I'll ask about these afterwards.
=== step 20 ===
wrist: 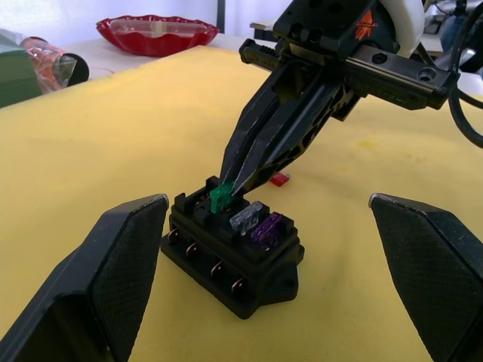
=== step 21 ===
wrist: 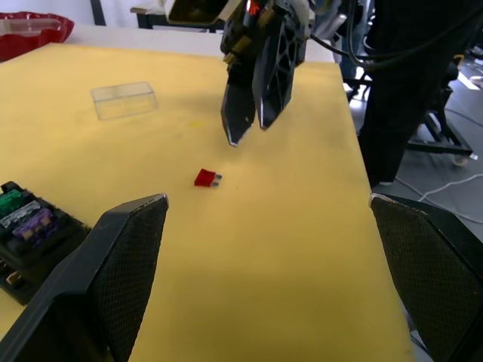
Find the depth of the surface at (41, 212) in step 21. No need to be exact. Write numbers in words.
One hundred sixty-five millimetres
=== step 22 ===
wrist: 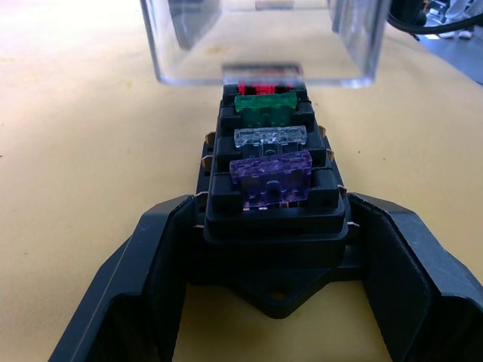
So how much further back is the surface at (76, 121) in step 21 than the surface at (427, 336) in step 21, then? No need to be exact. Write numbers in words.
Two hundred fifty millimetres
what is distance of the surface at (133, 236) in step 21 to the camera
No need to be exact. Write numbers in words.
Seventy-three millimetres
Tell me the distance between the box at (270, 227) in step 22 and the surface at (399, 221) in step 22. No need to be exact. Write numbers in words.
Thirty-one millimetres
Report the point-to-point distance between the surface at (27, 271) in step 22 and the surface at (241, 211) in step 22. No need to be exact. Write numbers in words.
Seventy-four millimetres
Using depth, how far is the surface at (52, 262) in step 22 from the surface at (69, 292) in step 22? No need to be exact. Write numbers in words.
Fourteen millimetres
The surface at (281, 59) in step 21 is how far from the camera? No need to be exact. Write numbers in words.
Two hundred seven millimetres
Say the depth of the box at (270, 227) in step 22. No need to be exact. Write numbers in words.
Seventy-eight millimetres
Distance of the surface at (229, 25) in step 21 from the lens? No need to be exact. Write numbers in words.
Two hundred thirty-nine millimetres
